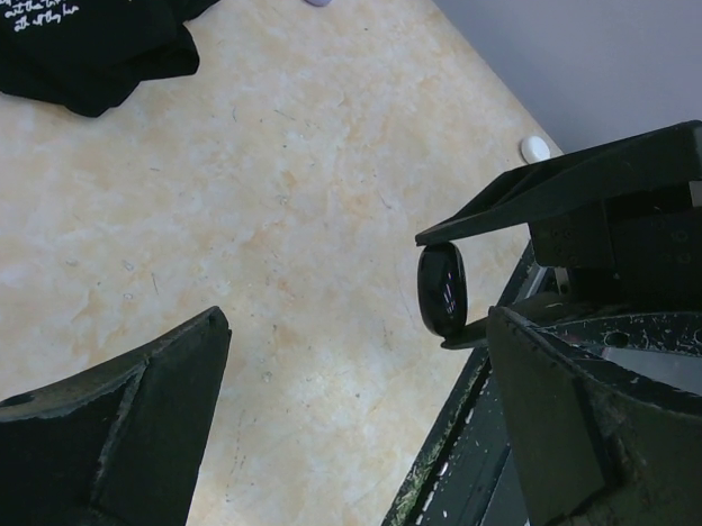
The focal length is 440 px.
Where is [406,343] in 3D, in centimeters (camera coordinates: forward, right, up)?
(45.5, 5.8, -8.3)

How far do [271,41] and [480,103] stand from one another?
0.320m

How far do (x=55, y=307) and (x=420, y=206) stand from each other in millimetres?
374

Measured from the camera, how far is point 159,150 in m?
0.393

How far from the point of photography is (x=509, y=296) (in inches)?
21.61

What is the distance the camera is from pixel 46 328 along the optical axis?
1.029 feet

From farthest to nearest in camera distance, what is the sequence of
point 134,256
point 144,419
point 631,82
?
point 631,82
point 134,256
point 144,419

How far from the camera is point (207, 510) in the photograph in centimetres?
32.6

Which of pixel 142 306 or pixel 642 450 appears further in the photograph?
pixel 142 306

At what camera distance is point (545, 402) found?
0.336ft

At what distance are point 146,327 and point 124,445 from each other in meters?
0.285

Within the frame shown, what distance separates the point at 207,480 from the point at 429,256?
253 mm

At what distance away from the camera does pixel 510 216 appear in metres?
0.202

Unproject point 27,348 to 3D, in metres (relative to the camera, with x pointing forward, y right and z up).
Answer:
(0.305, -0.225, -0.060)

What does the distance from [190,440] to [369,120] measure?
1.536 feet

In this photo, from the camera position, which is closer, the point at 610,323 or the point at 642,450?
the point at 642,450

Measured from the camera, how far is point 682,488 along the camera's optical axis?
2.38 inches

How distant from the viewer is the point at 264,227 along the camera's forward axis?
419 mm

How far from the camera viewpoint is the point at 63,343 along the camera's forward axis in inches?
12.44

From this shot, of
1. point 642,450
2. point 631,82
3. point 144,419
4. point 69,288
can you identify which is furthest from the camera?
point 631,82

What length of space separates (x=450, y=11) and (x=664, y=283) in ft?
2.136

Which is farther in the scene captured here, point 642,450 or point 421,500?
point 421,500

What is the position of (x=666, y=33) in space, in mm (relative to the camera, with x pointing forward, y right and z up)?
(578, 423, 308)
